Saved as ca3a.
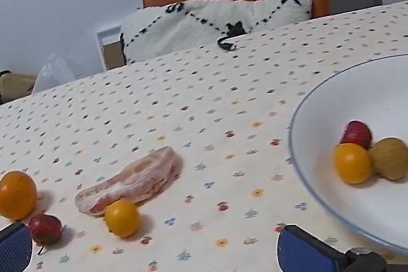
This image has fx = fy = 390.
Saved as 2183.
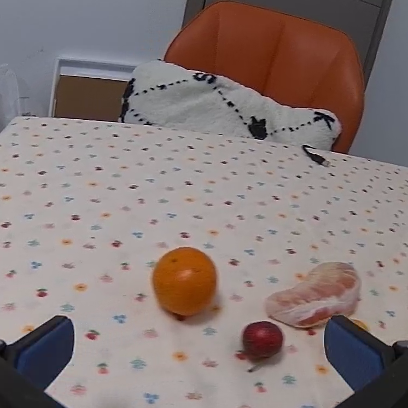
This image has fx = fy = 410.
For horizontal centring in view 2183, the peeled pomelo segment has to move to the left.
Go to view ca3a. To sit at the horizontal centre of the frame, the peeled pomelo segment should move right.
